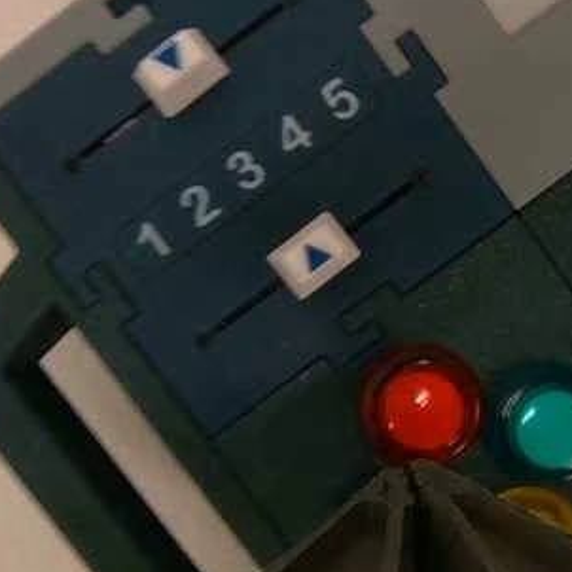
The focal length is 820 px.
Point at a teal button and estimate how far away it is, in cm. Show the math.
Pixel: (550, 419)
Edge pixels: (554, 387), (554, 470)
Span in the image = 470 − 387 = 83 px
Real span ≈ 2.1 cm
Depth = focal length × real span ÷ span in the image = 820 × 2.1 ÷ 83 = 20.7 cm
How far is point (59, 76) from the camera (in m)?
0.205
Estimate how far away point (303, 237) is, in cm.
19.5
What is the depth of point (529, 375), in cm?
21.1
